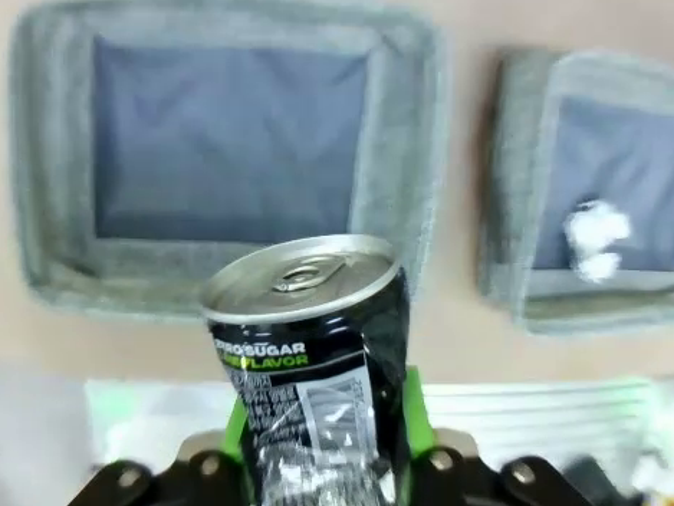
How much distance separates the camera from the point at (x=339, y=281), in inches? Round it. 5 inches
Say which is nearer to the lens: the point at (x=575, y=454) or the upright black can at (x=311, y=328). the upright black can at (x=311, y=328)
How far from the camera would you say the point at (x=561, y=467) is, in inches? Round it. 29 inches
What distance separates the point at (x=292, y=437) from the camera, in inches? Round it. 5 inches
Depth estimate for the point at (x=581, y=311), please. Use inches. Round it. 17 inches
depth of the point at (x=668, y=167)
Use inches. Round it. 17 inches
